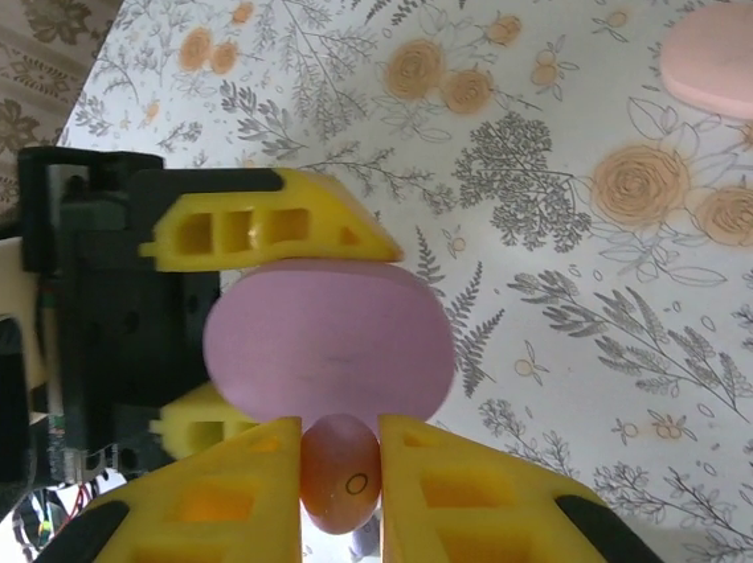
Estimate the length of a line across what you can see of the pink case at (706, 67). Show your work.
Real span ≈ 4.3 cm
Endpoints: (706, 7), (706, 109)
Span in pixels = 109 - 7 = 102 px
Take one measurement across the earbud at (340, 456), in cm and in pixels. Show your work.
Real span ≈ 1.9 cm
Endpoints: (340, 415), (340, 533)
Span in pixels = 533 - 415 = 118 px
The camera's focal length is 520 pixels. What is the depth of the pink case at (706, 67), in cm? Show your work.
Depth = focal length × real span / span in pixels = 520 × 4.3 / 102 = 21.9 cm
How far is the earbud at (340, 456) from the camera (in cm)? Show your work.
Depth = focal length × real span / span in pixels = 520 × 1.9 / 118 = 8.4 cm
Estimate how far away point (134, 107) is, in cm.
47.9
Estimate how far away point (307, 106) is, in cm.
36.5
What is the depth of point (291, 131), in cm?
36.9
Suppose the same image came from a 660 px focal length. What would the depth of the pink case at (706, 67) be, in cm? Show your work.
Depth = focal length × real span / span in pixels = 660 × 4.3 / 102 = 27.8 cm
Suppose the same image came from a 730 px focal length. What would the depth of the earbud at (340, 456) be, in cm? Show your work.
Depth = focal length × real span / span in pixels = 730 × 1.9 / 118 = 11.8 cm
